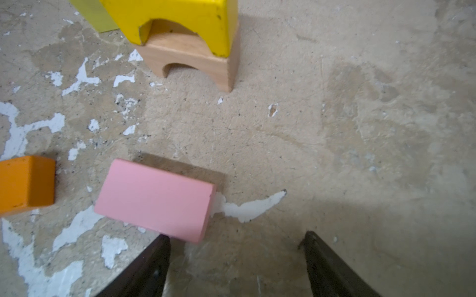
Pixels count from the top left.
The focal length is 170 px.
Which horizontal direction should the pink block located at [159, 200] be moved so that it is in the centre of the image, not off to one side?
right
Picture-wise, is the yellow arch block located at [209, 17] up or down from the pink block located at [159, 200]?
up
